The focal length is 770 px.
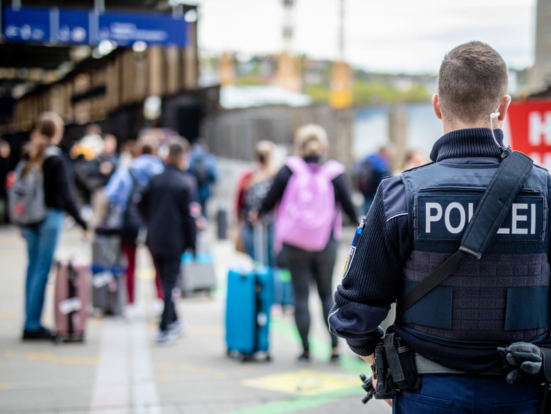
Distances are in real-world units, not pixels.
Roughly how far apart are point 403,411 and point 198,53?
24832mm

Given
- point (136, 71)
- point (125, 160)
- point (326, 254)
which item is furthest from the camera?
point (136, 71)

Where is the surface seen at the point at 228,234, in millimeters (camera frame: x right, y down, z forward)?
(-969, 558, 15938)

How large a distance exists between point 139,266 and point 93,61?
26.0 metres

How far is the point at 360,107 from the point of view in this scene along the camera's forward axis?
1867 centimetres

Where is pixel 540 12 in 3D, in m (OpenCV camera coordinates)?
(2.08, -1.52, 6.03)

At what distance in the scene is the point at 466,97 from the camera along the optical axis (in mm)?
2427

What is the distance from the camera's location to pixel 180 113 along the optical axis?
2466 cm

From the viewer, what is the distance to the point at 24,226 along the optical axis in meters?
7.17

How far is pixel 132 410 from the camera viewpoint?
520cm

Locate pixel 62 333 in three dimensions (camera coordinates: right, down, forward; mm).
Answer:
(-1971, 1170, 7171)

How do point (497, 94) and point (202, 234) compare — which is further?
point (202, 234)

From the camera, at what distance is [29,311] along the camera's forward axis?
723cm

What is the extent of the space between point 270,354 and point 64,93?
4498 centimetres

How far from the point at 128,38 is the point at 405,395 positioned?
639 inches

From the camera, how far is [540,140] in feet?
17.1

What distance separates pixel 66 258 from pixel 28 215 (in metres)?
0.59

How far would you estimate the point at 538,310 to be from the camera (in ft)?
8.00

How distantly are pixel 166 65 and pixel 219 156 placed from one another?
23.0 ft

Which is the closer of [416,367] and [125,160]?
[416,367]

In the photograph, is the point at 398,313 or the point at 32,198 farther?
the point at 32,198

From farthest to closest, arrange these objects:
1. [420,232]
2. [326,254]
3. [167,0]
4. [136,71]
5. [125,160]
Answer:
[136,71] → [167,0] → [125,160] → [326,254] → [420,232]

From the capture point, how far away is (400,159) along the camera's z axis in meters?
19.4
